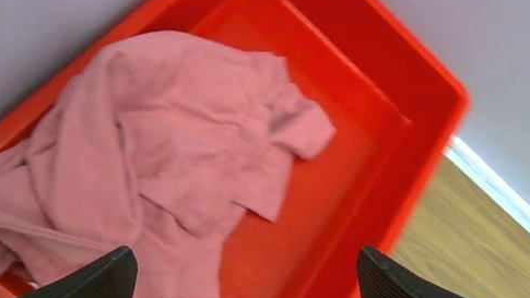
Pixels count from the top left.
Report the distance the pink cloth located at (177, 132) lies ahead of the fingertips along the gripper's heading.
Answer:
Around 19cm to go.
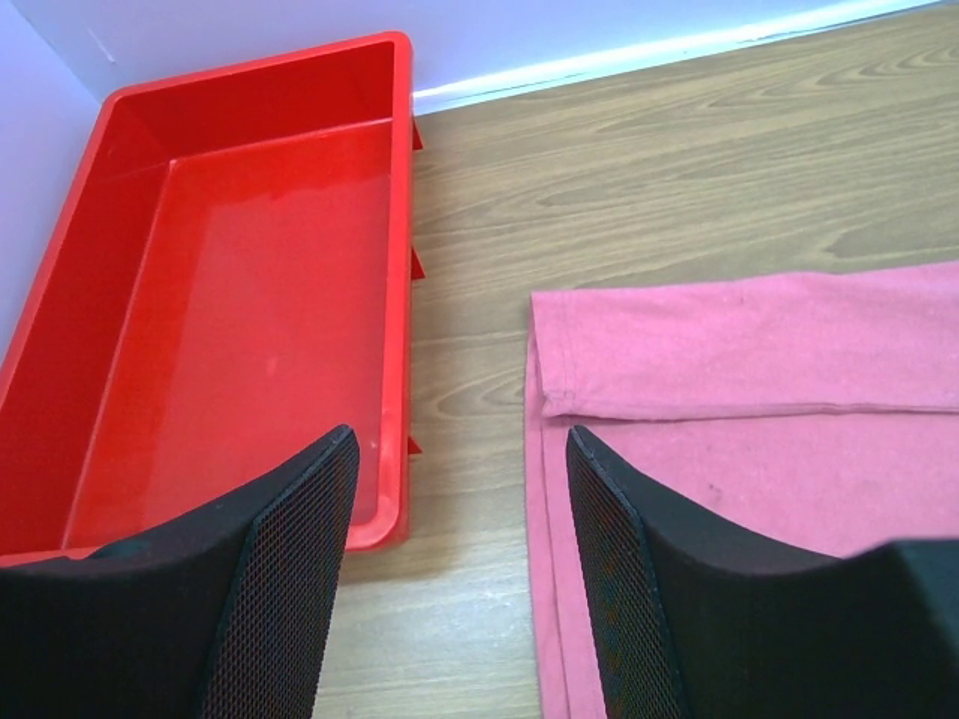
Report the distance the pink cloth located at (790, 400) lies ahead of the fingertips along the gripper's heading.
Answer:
Around 14cm to go.
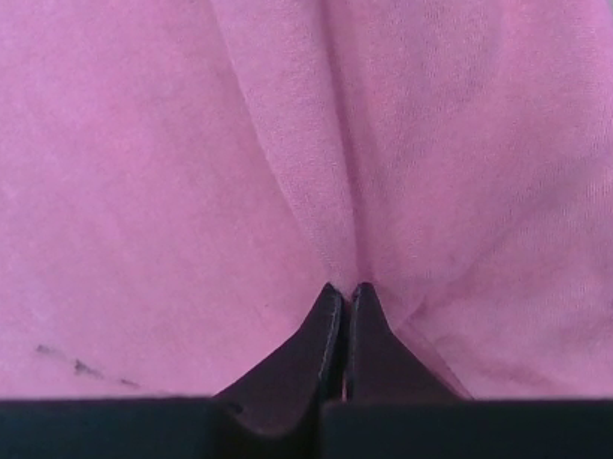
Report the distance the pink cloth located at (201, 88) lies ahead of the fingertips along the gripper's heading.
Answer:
Around 5cm to go.
